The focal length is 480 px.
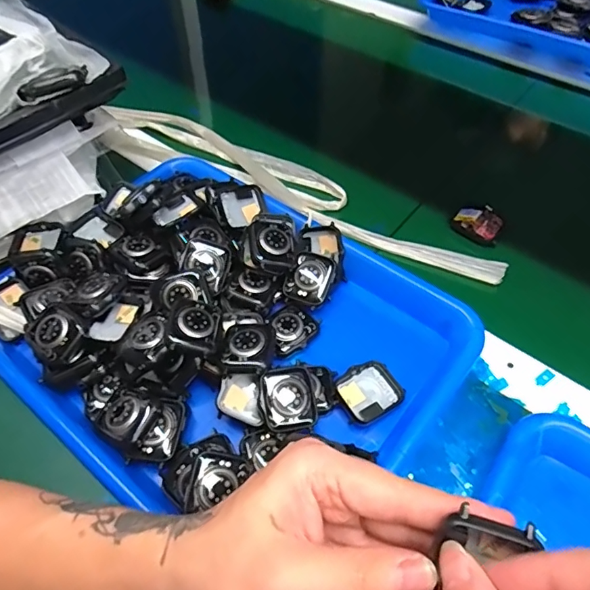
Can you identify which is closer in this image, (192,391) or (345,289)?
(192,391)

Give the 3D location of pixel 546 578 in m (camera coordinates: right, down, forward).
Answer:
(0.081, 0.091, 0.154)

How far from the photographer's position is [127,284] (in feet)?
1.221

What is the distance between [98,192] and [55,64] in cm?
9.9

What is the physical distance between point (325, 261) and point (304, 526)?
22.4cm

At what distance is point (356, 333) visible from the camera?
37.7cm

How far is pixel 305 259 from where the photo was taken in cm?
38.5

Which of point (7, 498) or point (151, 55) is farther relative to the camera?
point (151, 55)

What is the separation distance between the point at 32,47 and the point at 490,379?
0.411 meters

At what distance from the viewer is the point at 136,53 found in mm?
943

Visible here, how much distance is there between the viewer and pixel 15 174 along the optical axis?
360 mm

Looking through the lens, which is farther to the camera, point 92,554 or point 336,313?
point 336,313

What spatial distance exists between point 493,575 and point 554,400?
0.212 metres

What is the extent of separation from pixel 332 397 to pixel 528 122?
0.998 meters

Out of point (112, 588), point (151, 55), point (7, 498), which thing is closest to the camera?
point (112, 588)

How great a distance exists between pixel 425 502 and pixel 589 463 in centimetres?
17.4

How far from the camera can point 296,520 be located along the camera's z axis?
0.654ft

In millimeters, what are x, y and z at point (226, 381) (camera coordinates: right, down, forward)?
(-47, 59, 327)

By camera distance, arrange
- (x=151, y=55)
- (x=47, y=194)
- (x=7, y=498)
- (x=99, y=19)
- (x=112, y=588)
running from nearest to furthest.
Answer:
(x=112, y=588) < (x=7, y=498) < (x=47, y=194) < (x=99, y=19) < (x=151, y=55)

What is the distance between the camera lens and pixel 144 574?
8.30 inches

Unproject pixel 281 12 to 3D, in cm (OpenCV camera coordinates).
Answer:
(-2.2, -47.5, 80.6)

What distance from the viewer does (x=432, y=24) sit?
663mm

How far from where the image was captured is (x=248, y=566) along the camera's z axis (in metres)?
0.188
